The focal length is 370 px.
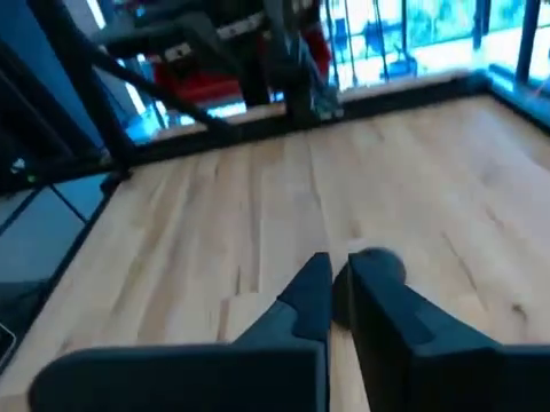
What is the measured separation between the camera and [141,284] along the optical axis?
471 mm

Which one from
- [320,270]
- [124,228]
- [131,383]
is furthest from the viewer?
[124,228]

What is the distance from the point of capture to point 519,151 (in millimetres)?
507

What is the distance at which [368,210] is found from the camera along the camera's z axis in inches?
18.91

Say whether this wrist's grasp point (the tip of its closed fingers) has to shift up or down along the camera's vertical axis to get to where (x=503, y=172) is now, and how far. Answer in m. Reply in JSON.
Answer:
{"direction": "up", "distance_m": 0.065}

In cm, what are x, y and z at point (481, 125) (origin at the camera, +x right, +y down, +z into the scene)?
(34.4, -13.5, 58.7)

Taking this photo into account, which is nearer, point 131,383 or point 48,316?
point 131,383

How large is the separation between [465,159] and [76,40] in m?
0.64

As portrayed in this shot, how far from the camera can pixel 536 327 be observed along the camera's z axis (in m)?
0.30

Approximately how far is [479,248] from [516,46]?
3.40m

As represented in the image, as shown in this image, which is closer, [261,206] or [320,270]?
[320,270]

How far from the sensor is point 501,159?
500mm

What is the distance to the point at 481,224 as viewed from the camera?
16.12 inches

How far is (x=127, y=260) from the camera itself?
0.52 m

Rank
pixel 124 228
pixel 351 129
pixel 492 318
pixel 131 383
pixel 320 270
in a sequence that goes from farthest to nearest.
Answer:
1. pixel 351 129
2. pixel 124 228
3. pixel 492 318
4. pixel 320 270
5. pixel 131 383

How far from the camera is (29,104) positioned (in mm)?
2716

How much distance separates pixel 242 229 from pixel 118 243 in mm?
185

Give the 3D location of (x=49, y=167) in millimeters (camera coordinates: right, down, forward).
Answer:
(-460, -79, 811)

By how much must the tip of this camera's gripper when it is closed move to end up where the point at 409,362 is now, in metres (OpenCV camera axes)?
(-0.001, 0.005, -0.054)

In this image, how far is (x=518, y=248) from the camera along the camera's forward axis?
36.9 centimetres

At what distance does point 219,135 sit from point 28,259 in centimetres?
37.5

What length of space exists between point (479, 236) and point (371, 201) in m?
0.14

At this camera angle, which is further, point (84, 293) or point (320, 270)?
point (84, 293)

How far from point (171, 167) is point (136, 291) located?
1.025ft

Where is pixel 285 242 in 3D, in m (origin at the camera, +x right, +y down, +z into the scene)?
(0.015, 0.045, 0.469)

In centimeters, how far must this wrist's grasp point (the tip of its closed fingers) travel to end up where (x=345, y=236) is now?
34.9

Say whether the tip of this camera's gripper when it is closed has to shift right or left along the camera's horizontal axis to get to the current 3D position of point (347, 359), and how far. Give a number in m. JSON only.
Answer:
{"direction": "right", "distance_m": 0.043}
